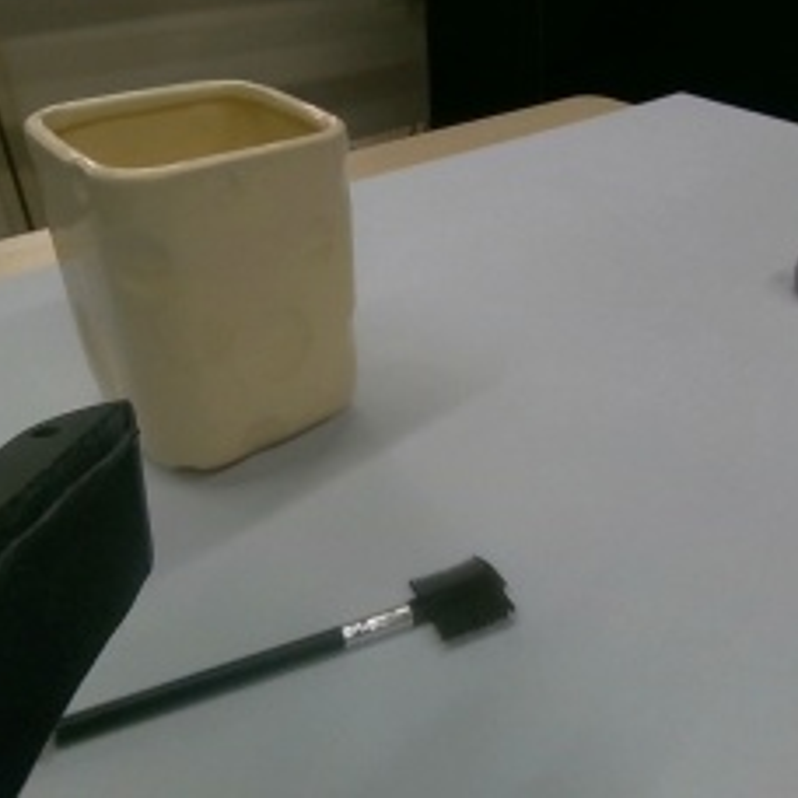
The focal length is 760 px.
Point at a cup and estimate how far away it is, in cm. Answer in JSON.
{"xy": [187, 169], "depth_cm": 20.0}
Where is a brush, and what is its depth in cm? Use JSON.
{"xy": [460, 600], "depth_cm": 22.0}
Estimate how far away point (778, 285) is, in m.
0.385
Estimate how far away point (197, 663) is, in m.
0.203
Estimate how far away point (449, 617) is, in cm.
21.5
